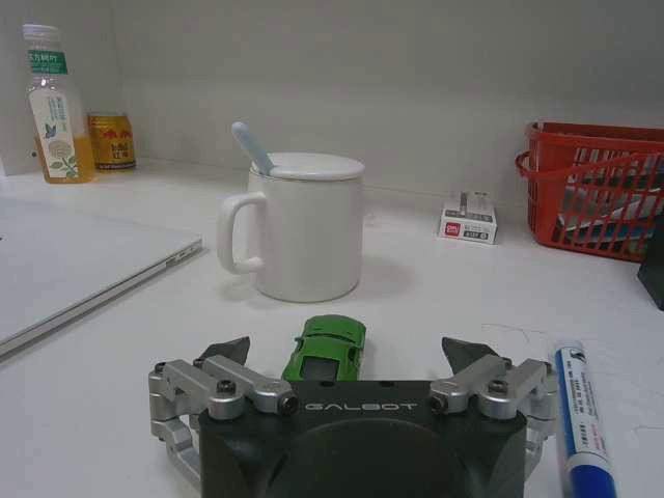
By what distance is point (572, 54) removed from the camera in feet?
1.60

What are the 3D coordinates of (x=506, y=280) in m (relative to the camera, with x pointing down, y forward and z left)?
(0.025, 0.349, -0.155)

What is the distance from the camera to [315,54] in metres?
0.61

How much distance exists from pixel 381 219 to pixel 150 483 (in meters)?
0.38

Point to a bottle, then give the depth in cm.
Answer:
(52, 104), 53.8 cm

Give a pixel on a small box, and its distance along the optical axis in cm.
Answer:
(469, 218), 43.6 cm

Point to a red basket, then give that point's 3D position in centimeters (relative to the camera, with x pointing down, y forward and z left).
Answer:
[602,202], at (-4.7, 38.2, -26.2)

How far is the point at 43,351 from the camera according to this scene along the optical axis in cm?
23.2

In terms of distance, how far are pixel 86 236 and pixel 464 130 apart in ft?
1.58

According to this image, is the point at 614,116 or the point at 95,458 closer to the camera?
the point at 95,458

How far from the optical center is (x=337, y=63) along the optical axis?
1.965 feet

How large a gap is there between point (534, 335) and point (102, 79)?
796 millimetres

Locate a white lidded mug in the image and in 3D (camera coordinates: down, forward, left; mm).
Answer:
[306, 222], at (-20, 273, 14)

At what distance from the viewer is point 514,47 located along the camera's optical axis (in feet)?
1.67

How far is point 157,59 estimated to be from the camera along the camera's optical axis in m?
0.71

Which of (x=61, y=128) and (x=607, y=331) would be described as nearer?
(x=607, y=331)

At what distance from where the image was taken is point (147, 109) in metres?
0.76

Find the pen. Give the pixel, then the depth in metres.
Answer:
[581,416], 0.182 metres

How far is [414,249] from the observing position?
40.7 centimetres

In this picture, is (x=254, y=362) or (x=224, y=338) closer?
(x=254, y=362)

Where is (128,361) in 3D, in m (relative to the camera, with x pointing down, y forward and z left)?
(0.062, 0.229, 0.113)

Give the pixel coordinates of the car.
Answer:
[327, 348]

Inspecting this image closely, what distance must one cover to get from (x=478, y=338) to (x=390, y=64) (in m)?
0.45
